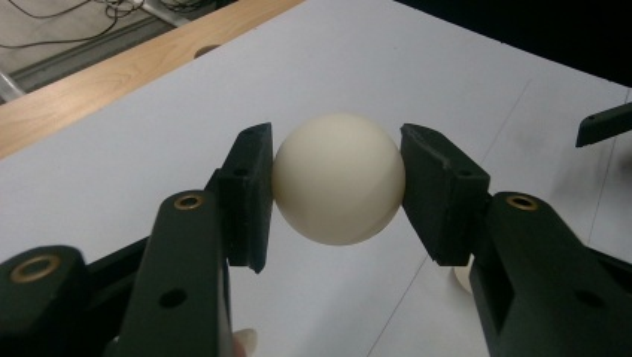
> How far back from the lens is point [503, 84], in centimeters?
36.4 cm.
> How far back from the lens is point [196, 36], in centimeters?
42.5 cm.
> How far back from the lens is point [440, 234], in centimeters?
8.5 cm.
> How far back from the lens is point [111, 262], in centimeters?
7.2 cm.
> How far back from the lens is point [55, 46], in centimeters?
154.8 cm.
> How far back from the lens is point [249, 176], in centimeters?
8.1 cm.
